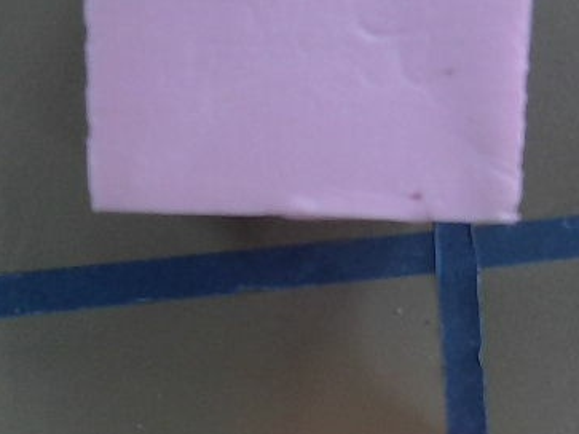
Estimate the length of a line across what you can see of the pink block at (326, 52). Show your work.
Real size ≈ 6.1 cm
Edge pixels: (88, 52), (527, 52)
Size in pixels = 527 − 88 = 439 px
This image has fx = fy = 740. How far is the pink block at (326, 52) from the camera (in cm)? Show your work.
Distance = focal length × real size ÷ size in pixels = 740 × 6.1 ÷ 439 = 10.3 cm
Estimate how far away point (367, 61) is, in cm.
10.3
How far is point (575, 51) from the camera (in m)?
0.163
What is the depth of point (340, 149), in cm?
10.5
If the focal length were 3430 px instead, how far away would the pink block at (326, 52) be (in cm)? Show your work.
Distance = focal length × real size ÷ size in pixels = 3430 × 6.1 ÷ 439 = 47.7 cm
